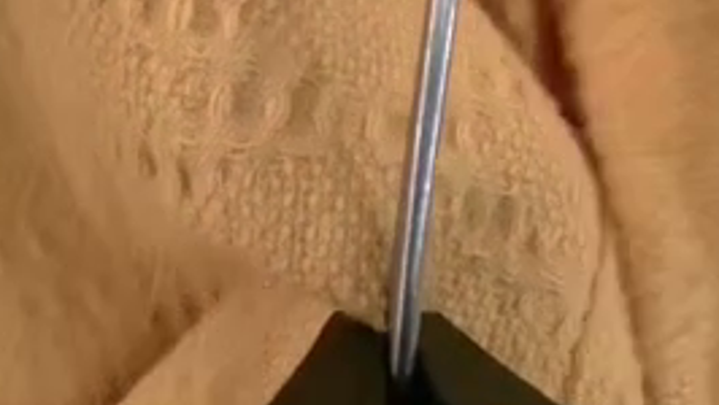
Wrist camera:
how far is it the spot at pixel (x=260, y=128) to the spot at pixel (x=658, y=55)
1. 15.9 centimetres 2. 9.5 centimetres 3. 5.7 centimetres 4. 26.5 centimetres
3. 5.7 centimetres

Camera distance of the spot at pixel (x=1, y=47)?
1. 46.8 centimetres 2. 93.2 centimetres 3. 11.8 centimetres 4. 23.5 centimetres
3. 11.8 centimetres

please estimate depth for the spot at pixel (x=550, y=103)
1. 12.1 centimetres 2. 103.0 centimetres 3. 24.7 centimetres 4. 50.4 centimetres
1. 12.1 centimetres

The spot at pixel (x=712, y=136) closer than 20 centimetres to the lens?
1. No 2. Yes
2. Yes

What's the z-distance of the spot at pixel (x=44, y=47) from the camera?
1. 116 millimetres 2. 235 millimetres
1. 116 millimetres

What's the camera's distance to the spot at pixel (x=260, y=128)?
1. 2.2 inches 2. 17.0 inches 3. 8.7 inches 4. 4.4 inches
4. 4.4 inches

